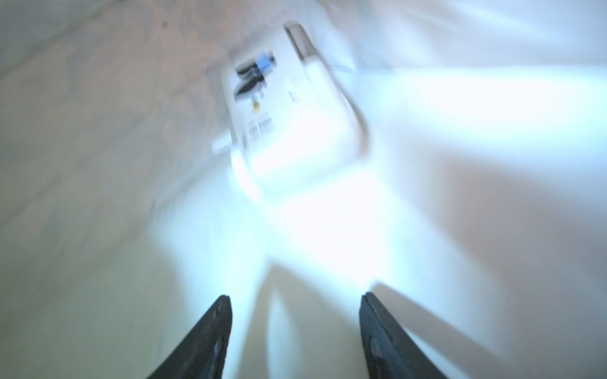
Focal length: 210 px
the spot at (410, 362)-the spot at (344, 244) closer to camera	the spot at (410, 362)
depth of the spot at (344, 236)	0.113 metres
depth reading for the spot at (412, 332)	0.092 metres
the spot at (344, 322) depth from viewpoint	0.100 metres
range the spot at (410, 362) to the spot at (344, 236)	0.057 metres
